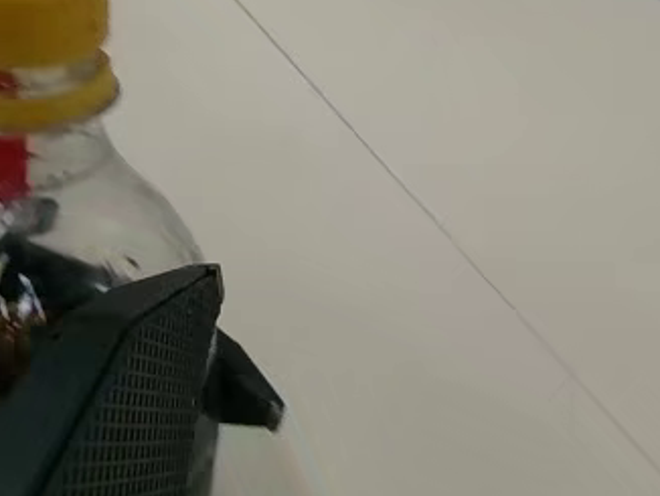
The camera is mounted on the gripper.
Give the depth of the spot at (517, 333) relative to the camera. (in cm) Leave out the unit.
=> 37.7
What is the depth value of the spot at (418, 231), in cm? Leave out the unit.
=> 43.4
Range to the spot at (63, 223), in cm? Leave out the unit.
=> 12.8
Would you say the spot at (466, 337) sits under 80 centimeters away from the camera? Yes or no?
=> yes
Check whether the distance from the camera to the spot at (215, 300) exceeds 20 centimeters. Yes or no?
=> no
